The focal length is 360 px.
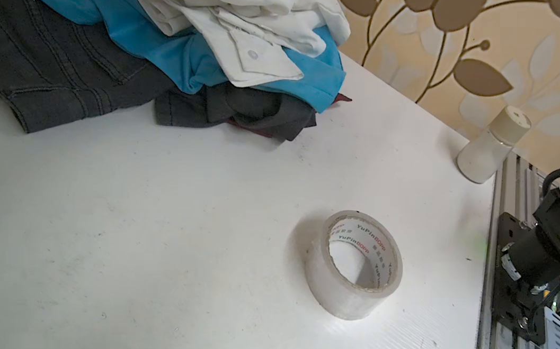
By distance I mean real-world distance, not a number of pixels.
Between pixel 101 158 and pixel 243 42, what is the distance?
18.7 centimetres

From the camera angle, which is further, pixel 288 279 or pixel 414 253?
pixel 414 253

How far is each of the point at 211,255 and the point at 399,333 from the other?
0.204m

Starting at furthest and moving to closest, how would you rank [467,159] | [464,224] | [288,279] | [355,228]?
[467,159] > [464,224] > [355,228] > [288,279]

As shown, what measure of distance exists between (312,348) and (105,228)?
0.210 meters

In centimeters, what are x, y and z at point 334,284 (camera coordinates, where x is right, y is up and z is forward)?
(5.2, -9.5, 31.7)

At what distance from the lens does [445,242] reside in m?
0.446

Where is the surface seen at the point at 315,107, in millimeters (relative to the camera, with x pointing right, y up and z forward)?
(46, 74, 435)

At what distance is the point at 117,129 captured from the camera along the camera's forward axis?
1.362 ft

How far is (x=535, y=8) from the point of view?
0.561 m

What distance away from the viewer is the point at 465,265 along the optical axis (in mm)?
430

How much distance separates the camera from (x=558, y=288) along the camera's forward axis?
0.406 metres

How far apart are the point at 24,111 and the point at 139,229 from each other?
0.145 metres

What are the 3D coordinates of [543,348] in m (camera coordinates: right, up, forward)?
(0.319, -0.197, 0.374)

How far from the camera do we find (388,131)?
57.5 cm

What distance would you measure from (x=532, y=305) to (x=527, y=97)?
1.295 ft

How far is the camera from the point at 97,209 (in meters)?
0.347

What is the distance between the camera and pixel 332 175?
467mm

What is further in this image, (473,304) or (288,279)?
(473,304)

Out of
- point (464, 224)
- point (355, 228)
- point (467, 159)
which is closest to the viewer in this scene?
point (355, 228)

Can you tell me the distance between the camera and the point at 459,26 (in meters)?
0.633

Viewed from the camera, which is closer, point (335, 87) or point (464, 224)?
point (335, 87)

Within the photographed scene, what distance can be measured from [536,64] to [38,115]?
0.726 metres
